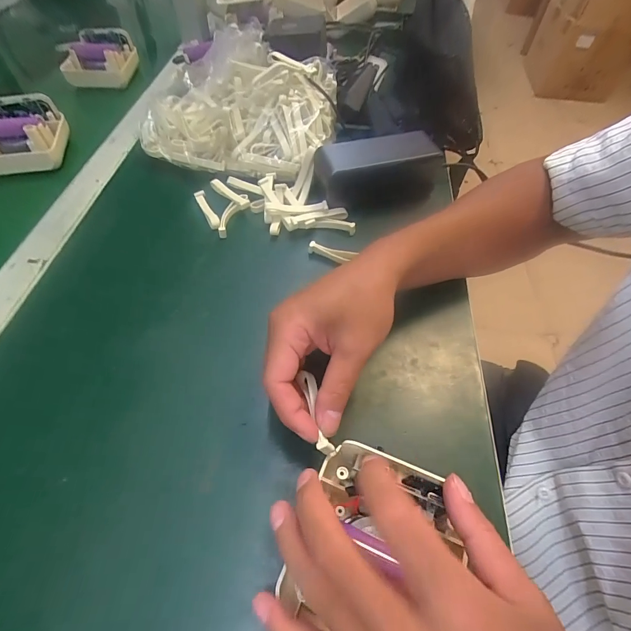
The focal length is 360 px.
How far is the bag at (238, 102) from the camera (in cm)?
41.6
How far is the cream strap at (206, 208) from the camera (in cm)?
37.2
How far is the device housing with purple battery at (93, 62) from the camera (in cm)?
52.3
